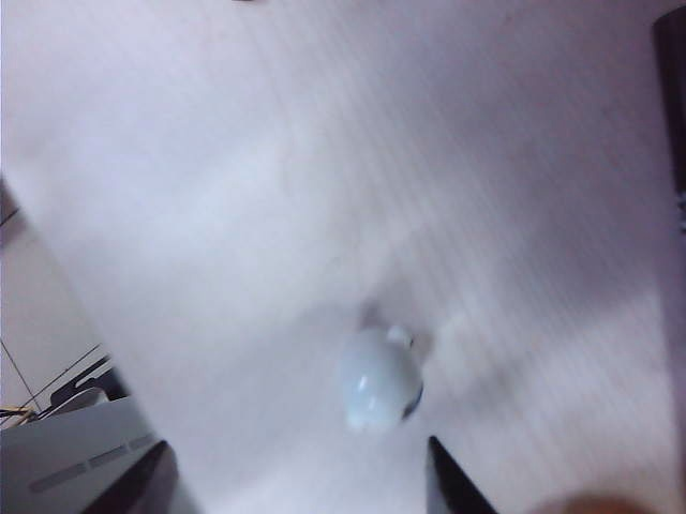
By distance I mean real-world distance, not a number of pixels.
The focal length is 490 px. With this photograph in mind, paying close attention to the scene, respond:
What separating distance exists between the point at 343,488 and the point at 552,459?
6.0 cm

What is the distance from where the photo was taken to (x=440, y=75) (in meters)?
0.144

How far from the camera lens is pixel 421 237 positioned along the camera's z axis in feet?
0.469

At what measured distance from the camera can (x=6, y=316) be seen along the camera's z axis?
951 mm

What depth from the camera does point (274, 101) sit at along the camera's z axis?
0.155 metres

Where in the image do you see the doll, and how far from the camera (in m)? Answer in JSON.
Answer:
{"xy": [381, 377], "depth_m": 0.112}

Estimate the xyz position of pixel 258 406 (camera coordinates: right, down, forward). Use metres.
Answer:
(-0.028, 0.047, 0.152)

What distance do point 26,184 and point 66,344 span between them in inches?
34.24

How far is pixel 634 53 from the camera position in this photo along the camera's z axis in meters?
0.132

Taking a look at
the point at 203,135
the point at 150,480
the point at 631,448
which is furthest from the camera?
the point at 203,135

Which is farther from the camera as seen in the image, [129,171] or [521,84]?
[129,171]

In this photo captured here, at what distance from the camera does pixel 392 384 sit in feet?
0.364

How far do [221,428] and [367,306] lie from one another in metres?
0.061

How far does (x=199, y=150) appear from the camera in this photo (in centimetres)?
16.0

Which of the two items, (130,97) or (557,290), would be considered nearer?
(557,290)

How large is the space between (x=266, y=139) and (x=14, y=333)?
1.025 meters

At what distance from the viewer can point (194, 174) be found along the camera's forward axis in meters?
0.160

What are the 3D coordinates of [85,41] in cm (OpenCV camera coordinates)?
(-9.2, -7.5, 17.1)
